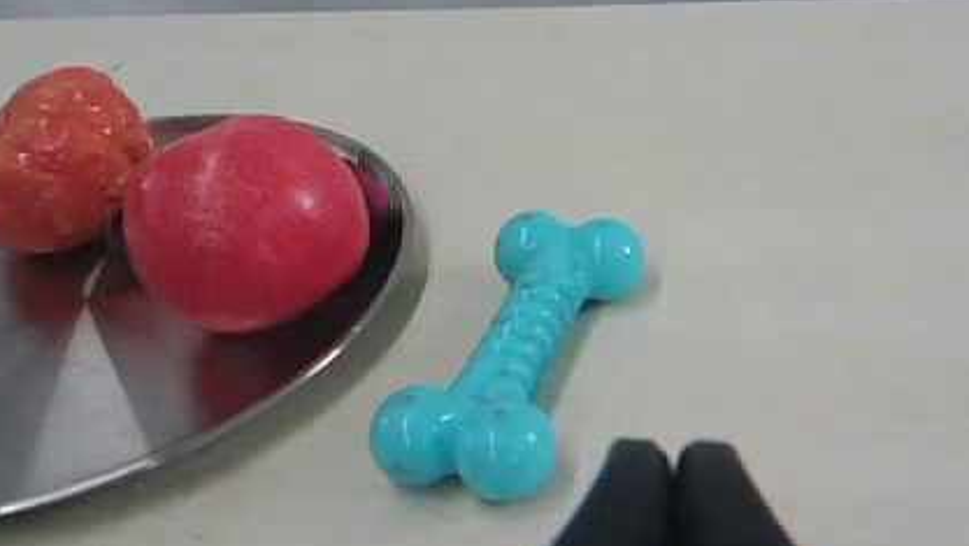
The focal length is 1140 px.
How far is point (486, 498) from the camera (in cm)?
36.0
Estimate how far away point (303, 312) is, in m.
0.438
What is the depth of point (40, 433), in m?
0.402
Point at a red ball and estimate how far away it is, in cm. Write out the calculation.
Pixel: (242, 214)
Edge pixels: (140, 276), (350, 171)
Size in the image = √((350 - 140)² + (276 - 171)²) = 235 px
True size ≈ 8.2 cm
Distance = focal length · true size / size in the image = 1140 · 8.2 / 235 = 39.8 cm
